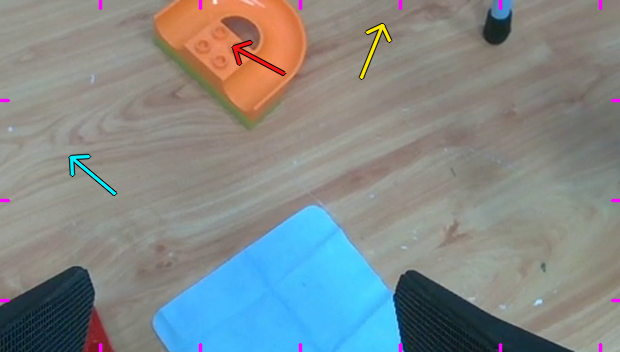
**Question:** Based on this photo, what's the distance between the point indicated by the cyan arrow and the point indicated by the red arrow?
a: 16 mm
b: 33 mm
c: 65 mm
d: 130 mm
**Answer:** d: 130 mm

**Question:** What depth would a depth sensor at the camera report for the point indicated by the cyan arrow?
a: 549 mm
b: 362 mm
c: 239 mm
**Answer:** b: 362 mm

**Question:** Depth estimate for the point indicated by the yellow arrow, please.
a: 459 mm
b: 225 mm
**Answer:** a: 459 mm

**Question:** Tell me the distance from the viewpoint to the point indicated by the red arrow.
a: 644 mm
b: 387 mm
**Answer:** b: 387 mm

